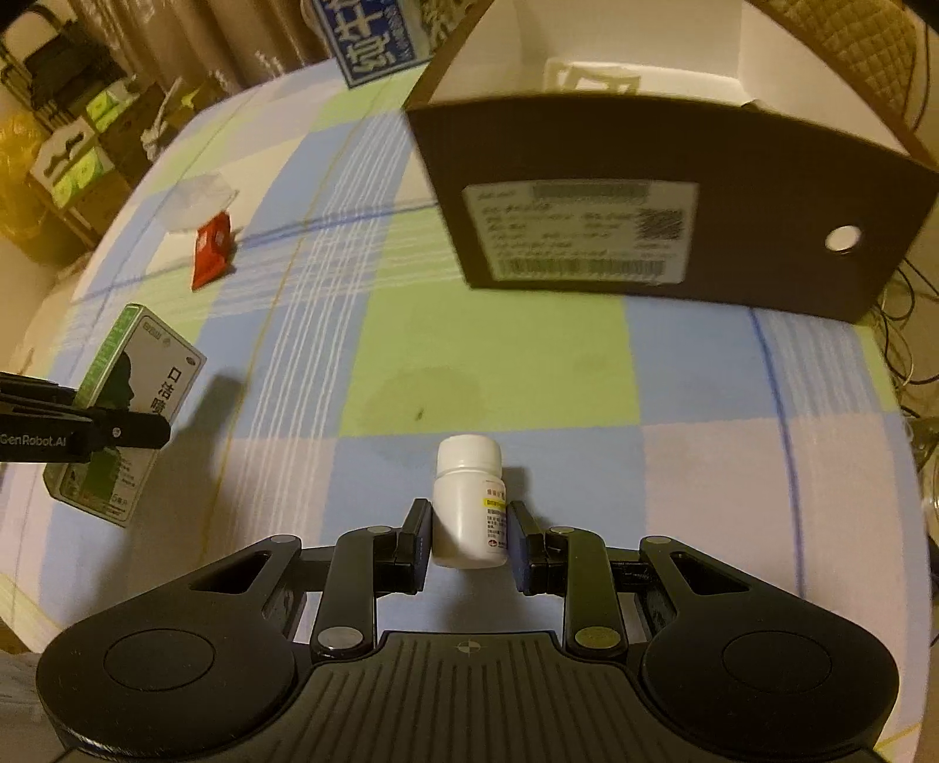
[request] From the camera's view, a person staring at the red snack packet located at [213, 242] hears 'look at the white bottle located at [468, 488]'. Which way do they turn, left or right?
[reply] Right.
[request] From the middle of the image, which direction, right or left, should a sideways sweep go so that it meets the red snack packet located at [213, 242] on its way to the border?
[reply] Left.
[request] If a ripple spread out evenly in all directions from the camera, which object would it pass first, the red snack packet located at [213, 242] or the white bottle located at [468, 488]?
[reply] The white bottle.
